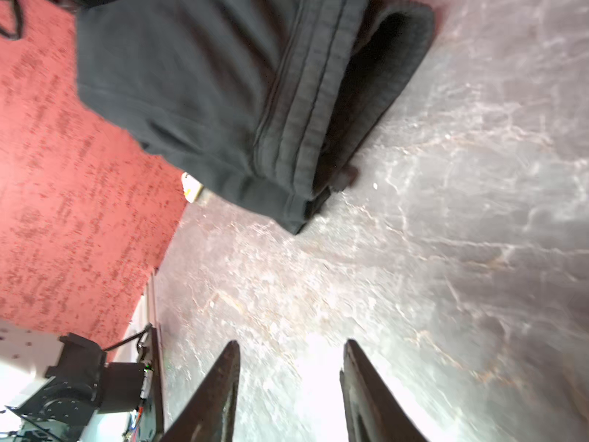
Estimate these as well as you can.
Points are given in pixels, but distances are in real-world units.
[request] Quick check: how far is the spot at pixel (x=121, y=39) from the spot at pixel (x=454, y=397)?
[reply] 282 millimeters
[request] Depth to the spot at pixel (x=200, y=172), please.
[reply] 212 millimeters
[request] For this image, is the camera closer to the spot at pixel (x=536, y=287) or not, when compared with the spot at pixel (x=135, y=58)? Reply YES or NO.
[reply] YES
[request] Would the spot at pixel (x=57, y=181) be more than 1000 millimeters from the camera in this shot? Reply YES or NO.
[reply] NO
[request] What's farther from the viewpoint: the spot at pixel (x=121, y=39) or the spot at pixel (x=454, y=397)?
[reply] the spot at pixel (x=121, y=39)
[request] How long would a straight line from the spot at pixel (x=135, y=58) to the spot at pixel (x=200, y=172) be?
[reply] 86 millimeters
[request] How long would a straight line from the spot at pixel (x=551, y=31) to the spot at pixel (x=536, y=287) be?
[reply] 130 millimeters
